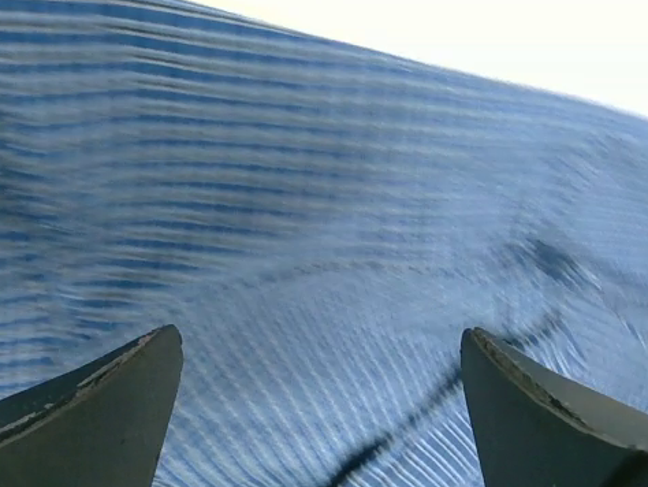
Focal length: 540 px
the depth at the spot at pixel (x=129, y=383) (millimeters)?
111 millimetres
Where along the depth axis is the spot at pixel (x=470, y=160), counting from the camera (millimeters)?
233 millimetres
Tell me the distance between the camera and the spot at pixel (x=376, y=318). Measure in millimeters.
253 millimetres
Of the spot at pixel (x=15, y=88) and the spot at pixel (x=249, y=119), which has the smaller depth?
the spot at pixel (x=15, y=88)
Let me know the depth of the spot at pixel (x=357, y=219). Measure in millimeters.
221 millimetres
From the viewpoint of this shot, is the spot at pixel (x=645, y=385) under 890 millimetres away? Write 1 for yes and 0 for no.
1
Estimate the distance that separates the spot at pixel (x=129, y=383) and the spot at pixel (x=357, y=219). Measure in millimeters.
129 millimetres
